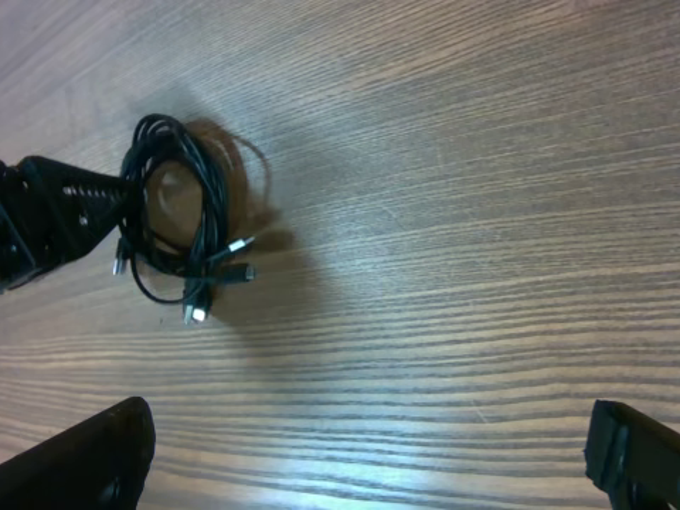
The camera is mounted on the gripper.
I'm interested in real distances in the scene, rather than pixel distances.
[INFO] dist the spot at (618, 167) to the spot at (167, 77): 0.314 m
[INFO] 3D distance between the spot at (220, 112) and the spot at (102, 126): 0.133 m
[INFO] distance camera to the spot at (248, 415): 0.336 m
[INFO] d(the spot at (248, 415), the spot at (118, 456)): 0.264 m
